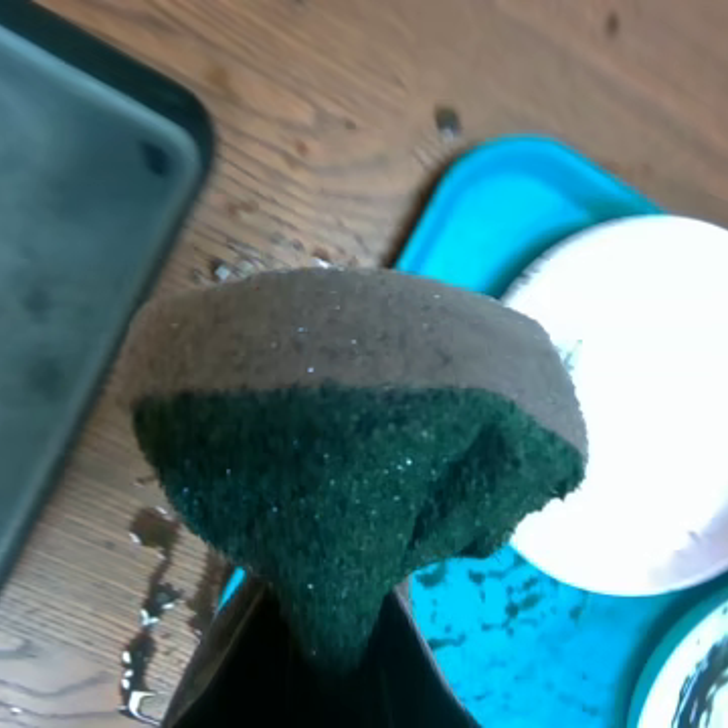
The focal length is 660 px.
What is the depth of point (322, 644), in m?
0.070
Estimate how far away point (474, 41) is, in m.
0.310
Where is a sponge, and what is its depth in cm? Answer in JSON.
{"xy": [356, 411], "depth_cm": 6.4}
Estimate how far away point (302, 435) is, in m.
0.065
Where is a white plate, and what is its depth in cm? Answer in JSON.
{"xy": [676, 316], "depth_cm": 32.5}
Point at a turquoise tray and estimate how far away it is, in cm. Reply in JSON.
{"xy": [540, 646], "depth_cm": 34.6}
